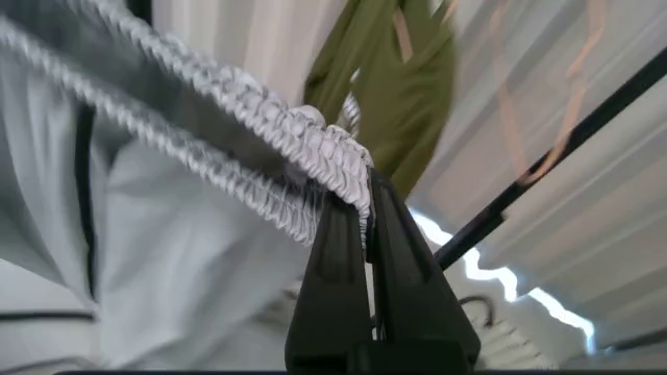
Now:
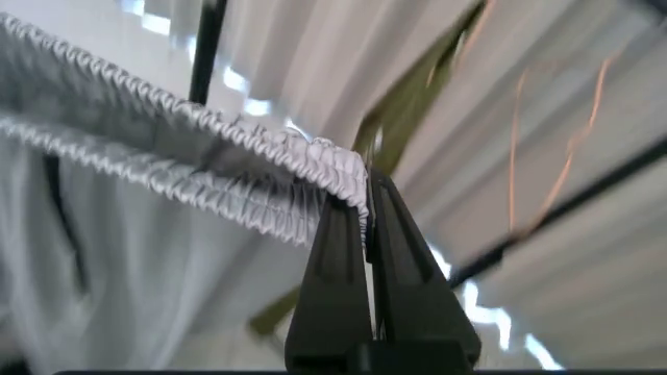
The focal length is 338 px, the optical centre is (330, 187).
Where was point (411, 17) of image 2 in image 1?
out of view
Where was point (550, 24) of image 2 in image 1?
out of view
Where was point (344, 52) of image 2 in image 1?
[300, 19]
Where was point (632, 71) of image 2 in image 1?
out of view
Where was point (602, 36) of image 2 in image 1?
out of view
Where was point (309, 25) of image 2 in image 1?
out of view
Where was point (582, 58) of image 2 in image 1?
out of view
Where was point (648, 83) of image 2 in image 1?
out of view
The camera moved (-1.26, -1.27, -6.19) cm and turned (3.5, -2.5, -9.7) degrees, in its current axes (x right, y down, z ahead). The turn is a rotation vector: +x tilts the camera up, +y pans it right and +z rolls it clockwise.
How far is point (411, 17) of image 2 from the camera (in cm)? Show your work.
Match in image 1: out of view, so can't triangulate
Estimated depth: about 111.8 cm
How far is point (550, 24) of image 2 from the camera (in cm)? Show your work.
Match in image 1: out of view, so can't triangulate
Estimated depth: about 90.5 cm
